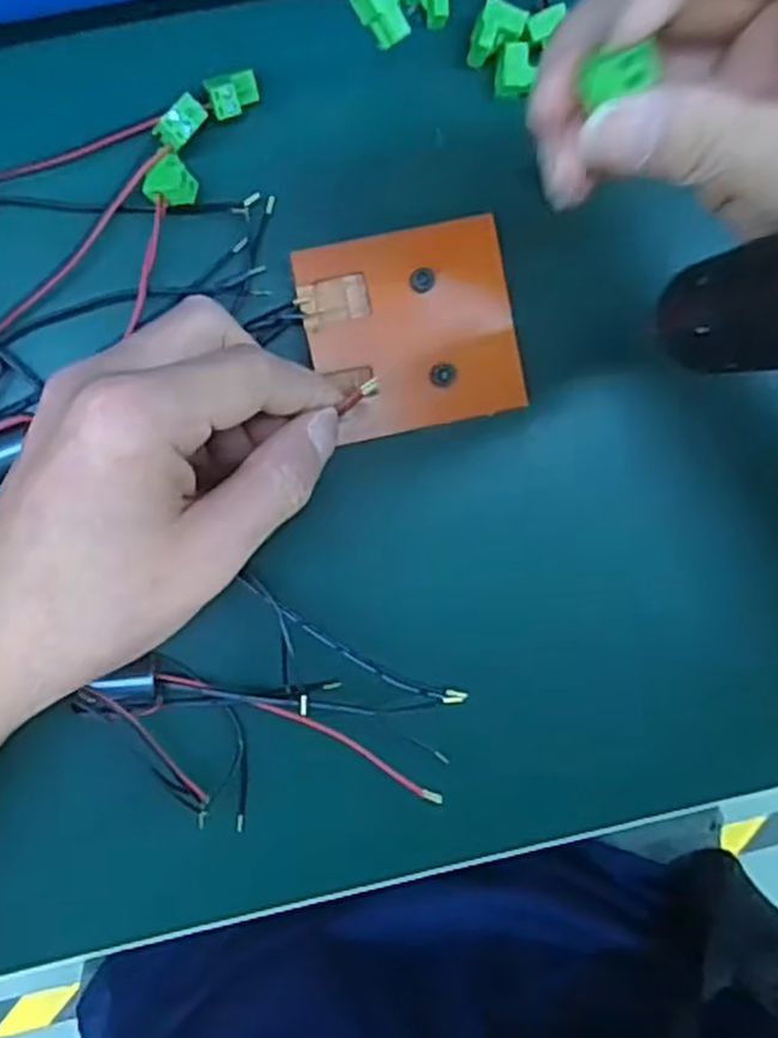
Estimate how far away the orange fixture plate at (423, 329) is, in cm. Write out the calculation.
Edges: (307, 345), (511, 306)
Real span ≈ 7.7 cm
Apparent span = √((511 − 307)² + (345 − 306)²) = 208 px
Focal length ≈ 880 px
Distance = focal length × real span / apparent span = 880 × 7.7 / 208 = 32.6 cm
